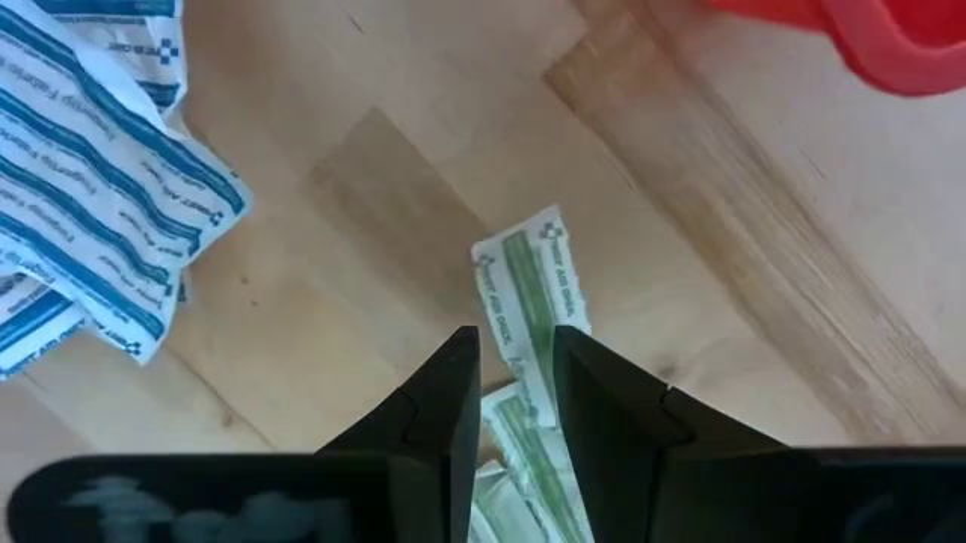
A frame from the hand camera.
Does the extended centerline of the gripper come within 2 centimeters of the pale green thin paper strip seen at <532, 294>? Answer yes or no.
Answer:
yes
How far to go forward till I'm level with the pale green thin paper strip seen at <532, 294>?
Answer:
1.2 centimeters more.
